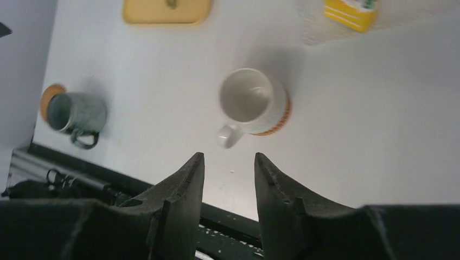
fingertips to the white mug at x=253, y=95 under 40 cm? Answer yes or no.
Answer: yes
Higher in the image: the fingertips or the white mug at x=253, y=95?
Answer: the white mug at x=253, y=95
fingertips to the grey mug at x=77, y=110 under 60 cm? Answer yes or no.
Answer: yes
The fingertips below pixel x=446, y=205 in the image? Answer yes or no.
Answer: no
